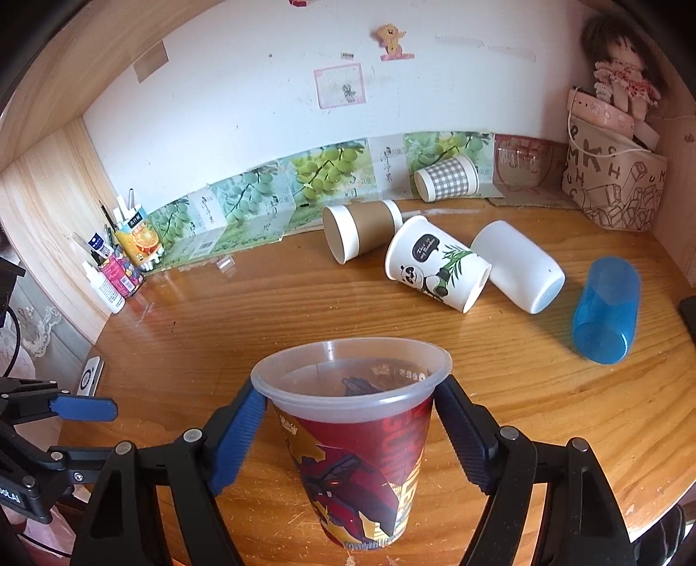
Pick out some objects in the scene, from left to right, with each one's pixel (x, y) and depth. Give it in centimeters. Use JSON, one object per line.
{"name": "brown paper cup", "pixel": [351, 231], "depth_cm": 28.8}
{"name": "panda paper cup", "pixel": [421, 256], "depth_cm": 22.7}
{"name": "gray checkered paper cup", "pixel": [456, 176], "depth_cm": 34.0}
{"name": "white cup", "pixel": [523, 271], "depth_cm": 20.3}

